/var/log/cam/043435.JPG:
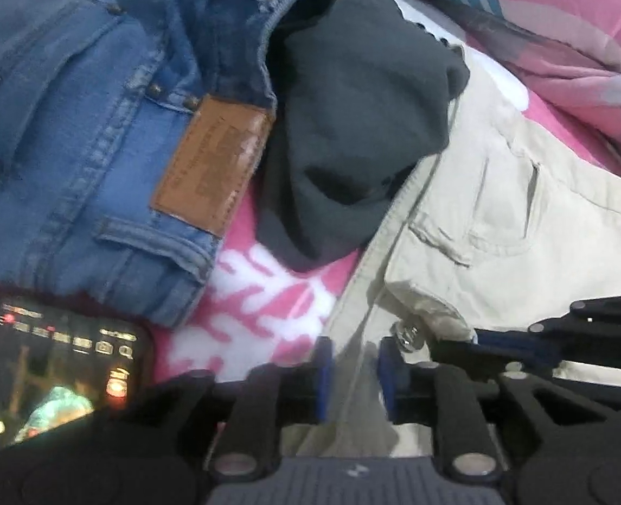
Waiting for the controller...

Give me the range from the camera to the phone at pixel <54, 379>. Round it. 12 centimetres
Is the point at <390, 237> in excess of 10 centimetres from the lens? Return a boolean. true
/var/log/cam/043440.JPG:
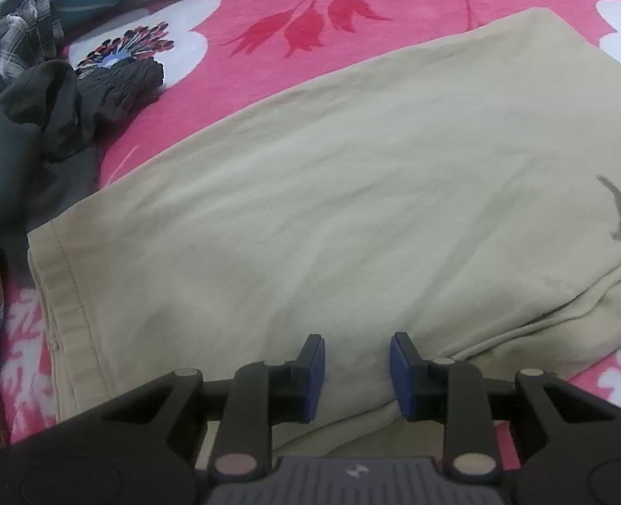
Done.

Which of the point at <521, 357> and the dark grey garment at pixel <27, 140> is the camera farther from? the dark grey garment at pixel <27, 140>
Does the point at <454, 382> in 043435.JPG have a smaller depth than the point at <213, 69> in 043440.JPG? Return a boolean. true
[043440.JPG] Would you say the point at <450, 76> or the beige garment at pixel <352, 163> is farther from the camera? the point at <450, 76>
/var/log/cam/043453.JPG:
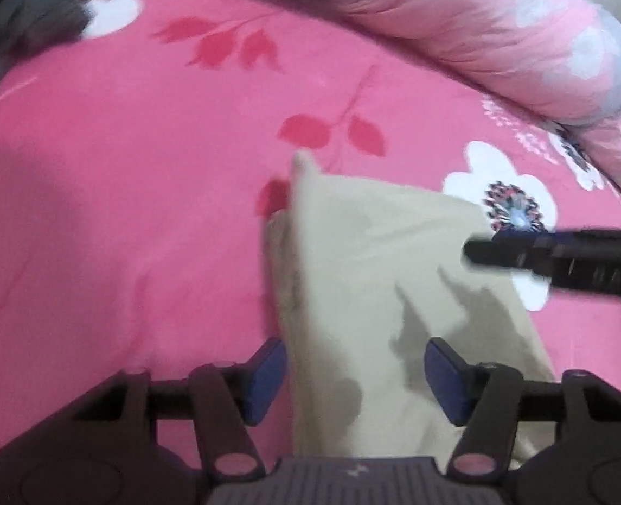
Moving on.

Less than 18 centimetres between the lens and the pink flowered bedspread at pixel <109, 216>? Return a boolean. false
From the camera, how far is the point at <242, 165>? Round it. 30 centimetres
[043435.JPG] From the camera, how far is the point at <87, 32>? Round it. 16 centimetres
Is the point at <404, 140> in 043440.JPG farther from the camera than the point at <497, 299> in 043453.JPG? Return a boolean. false
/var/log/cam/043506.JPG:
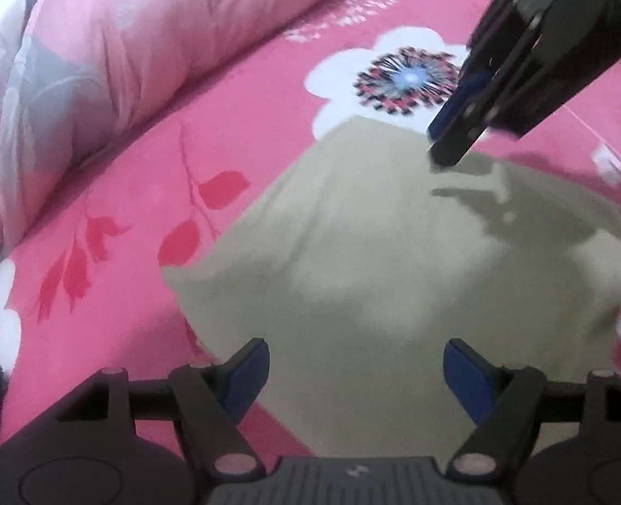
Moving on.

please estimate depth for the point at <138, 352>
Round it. 28 centimetres
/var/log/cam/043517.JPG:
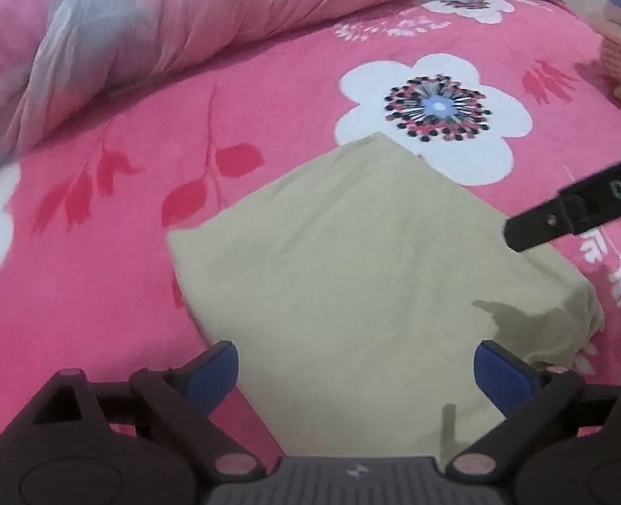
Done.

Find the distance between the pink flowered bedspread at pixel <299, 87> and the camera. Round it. 43 centimetres
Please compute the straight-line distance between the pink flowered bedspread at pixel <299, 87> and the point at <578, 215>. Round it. 35 centimetres
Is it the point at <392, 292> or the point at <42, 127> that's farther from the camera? the point at <42, 127>
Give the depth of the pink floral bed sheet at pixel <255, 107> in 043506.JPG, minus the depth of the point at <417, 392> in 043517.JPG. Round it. 19 centimetres
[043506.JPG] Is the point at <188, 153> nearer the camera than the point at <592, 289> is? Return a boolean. false
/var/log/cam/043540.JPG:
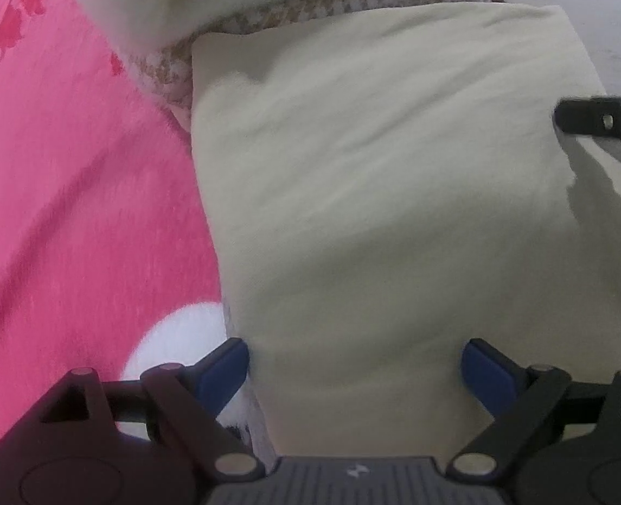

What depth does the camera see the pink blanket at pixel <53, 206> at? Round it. 27 centimetres
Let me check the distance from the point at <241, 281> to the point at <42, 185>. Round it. 23 centimetres
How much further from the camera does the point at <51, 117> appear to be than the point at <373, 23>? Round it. 12 centimetres
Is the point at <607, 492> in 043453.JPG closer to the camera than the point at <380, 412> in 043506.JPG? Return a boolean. true
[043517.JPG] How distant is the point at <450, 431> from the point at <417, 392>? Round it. 3 centimetres
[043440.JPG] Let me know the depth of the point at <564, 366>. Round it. 14 centimetres
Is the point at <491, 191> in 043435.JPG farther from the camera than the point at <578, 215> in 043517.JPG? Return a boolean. true
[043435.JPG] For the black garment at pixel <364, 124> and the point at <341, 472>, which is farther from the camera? the black garment at pixel <364, 124>
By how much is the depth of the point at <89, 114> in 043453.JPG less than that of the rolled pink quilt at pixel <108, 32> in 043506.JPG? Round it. 10 centimetres
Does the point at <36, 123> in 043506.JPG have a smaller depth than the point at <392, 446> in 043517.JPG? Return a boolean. false
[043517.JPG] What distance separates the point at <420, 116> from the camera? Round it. 40 centimetres
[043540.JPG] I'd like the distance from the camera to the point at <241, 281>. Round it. 16 centimetres
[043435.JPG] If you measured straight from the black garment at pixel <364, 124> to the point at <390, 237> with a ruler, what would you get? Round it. 6 centimetres
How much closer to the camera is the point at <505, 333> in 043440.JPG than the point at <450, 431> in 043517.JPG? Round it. 6 centimetres
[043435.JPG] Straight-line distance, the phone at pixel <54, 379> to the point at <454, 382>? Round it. 14 centimetres
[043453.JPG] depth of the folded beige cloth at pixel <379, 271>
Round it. 29 centimetres
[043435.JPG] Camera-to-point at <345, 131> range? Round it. 17 centimetres
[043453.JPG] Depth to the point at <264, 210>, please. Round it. 29 centimetres
